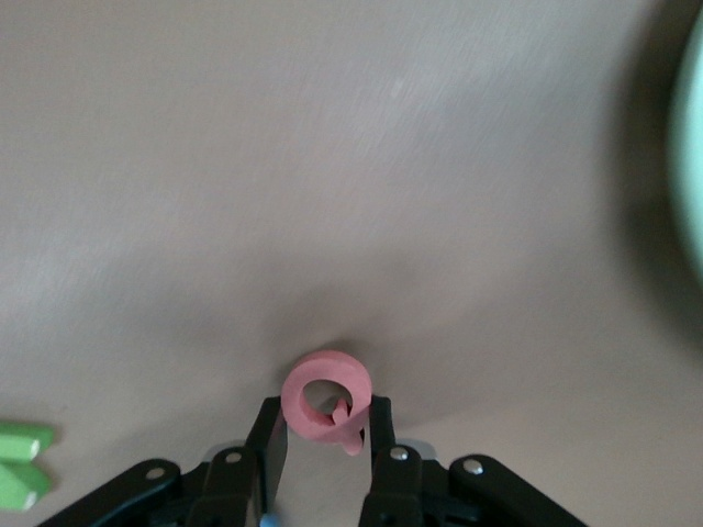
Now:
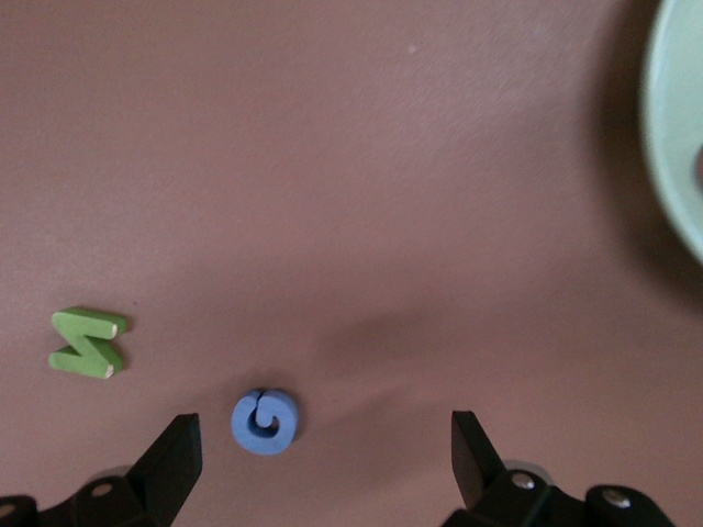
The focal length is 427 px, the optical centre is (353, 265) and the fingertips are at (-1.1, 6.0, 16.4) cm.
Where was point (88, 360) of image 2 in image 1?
[0, 490]
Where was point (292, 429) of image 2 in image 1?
out of view
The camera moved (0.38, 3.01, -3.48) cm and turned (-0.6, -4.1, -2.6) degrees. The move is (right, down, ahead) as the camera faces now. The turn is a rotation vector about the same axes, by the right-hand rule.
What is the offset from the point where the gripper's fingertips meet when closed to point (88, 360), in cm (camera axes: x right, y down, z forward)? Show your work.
In image 1: (0, 490)
Lens distortion: small
Corrected for the turn = (0, 490) rotated by (0.6, 4.1, 2.6) degrees = (41, 458)
Disparity in y = 458 − 360 = 98 px
Pixels from centre = 458 − 265 = 193 px
Depth = (focal length × move down − pixels from centre × move ahead) ÷ disparity = (427 × 3.01 − 193 × (-3.48)) ÷ 98 = (1285.27 − (-671.64)) ÷ 98 = 1956.91 ÷ 98 = 20.0 cm
Right of the camera ≈ -12.6 cm
Down from the camera ≈ 4.5 cm
From the fingertips = (right, down, depth) − fingertips = (-12.6, 4.5, 20.0) − (-1.1, 6.0, 16.4) = (-11.5, -1.5, 3.6) cm
Would the fingertips close on that exact spot? no
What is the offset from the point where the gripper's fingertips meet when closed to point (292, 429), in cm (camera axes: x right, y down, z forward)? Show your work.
In image 1: out of view, so can't triangulate
Depth ≈ 20.1 cm
Right of the camera = (x − centre x) × depth ÷ focal length = (292 − 353) × 20.1 ÷ 427 = -2.9 cm
Down from the camera = (y − centre y) × depth ÷ focal length = (429 − 265) × 20.1 ÷ 427 = 7.7 cm
From the fingertips = (right, down, depth) − fingertips = (-2.9, 7.7, 20.1) − (-1.1, 6.0, 16.4) = (-1.8, 1.7, 3.7) cm
Would the fingertips close on that exact spot? no
